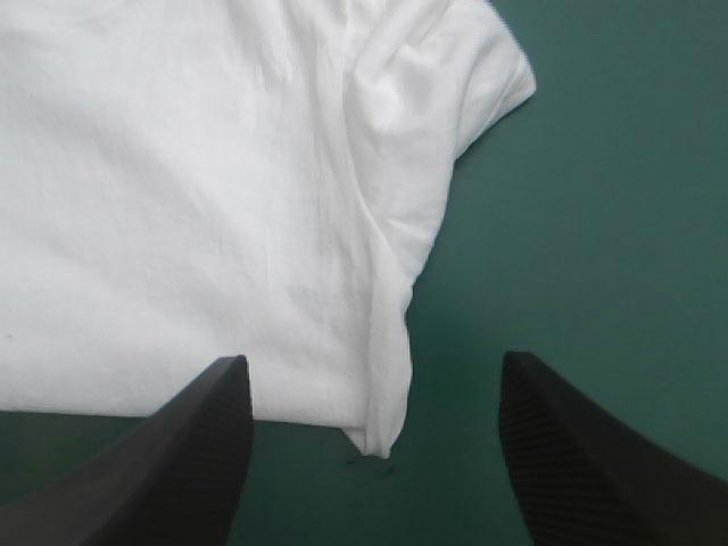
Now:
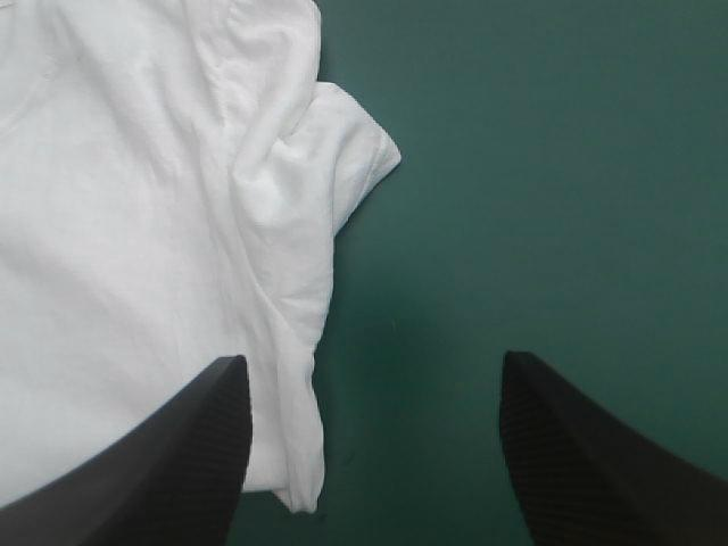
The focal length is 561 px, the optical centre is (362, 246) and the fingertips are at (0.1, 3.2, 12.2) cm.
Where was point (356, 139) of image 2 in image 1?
[493, 54]
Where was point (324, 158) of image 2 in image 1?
[459, 65]
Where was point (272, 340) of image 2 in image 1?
[370, 264]
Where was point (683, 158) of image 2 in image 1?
out of view
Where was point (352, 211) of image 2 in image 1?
[474, 139]
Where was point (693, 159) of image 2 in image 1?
out of view
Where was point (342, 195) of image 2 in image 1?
[468, 116]
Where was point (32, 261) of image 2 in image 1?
[127, 151]
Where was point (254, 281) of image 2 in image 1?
[359, 198]
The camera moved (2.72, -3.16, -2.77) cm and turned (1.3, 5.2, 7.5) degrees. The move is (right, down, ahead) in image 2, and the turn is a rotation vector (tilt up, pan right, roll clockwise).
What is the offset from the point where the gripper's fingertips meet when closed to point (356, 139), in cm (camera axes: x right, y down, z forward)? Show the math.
Same point in image 1: (493, 54)
Lens distortion: small
Without the rotation = (493, 54) rotated by (-1.3, -5.2, -7.5) degrees = (415, 59)
Shift in y = 59 - 139 = -80 px
Pixels from centre = 59 - 246 = -187 px
Depth = (focal length * move down - pixels from centre * move ahead) / shift = (561 * (-3.16) - (-187) * (-2.77)) / (-80) = (-1772.76 - 517.99) / (-80) = -2290.75 / (-80) = 28.6 cm
Right of the camera = (x - centre x) * depth / focal length = (356 - 362) * 28.6 / 561 = -0.3 cm
Down from the camera = (y - centre y) * depth / focal length = (139 - 246) * 28.6 / 561 = -5.5 cm
From the fingertips = (right, down, depth) - fingertips = (-0.3, -5.5, 28.6) - (0.1, 3.2, 12.2) = (-0.4, -8.7, 16.4) cm
Would closing now pinch that exact spot? no
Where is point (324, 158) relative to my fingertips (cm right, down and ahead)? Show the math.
Same point in image 1: (459, 65)
Lens distortion: small
Without the rotation = (459, 65) rotated by (-1.3, -5.2, -7.5) degrees = (384, 73)
Shift in y = 73 - 158 = -85 px
Pixels from centre = 73 - 246 = -173 px
Depth = (focal length * move down - pixels from centre * move ahead) / shift = (561 * (-3.16) - (-173) * (-2.77)) / (-85) = (-1772.76 - 479.21) / (-85) = -2251.97 / (-85) = 26.5 cm
Right of the camera = (x - centre x) * depth / focal length = (324 - 362) * 26.5 / 561 = -1.8 cm
Down from the camera = (y - centre y) * depth / focal length = (158 - 246) * 26.5 / 561 = -4.2 cm
From the fingertips = (right, down, depth) - fingertips = (-1.8, -4.2, 26.5) - (0.1, 3.2, 12.2) = (-1.9, -7.4, 14.3) cm
Would closing now pinch that exact spot? no
